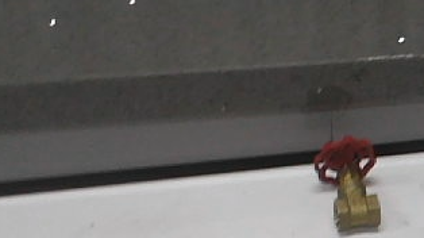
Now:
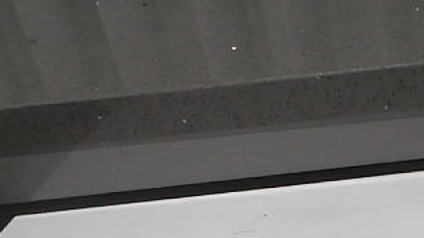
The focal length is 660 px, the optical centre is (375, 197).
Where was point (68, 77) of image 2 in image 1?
out of view
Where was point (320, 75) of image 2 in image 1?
[151, 74]
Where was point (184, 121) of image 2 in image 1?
out of view
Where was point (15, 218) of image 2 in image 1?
out of view
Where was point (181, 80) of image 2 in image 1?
out of view
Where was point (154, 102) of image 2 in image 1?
out of view
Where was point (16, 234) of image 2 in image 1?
out of view
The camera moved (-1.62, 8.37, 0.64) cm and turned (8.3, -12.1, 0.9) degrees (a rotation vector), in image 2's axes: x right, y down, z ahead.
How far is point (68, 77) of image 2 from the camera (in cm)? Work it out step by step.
In image 1: out of view, so can't triangulate
Depth by eye ≈ 60.3 cm
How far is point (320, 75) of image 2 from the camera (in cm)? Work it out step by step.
In image 1: (151, 74)
Lens distortion: small
Without the rotation = (151, 74) rotated by (-8.3, 12.1, -0.9) degrees = (299, 177)
Parallax in y = 177 - 75 = 102 px
Pixels from centre = 177 - 197 = -20 px
Depth = (focal length * move down - pixels from centre * move ahead) / parallax = (660 * 8.37 - (-20) * 0.64) / 102 = (5524.2 - (-12.8)) / 102 = 5537 / 102 = 54.3 cm
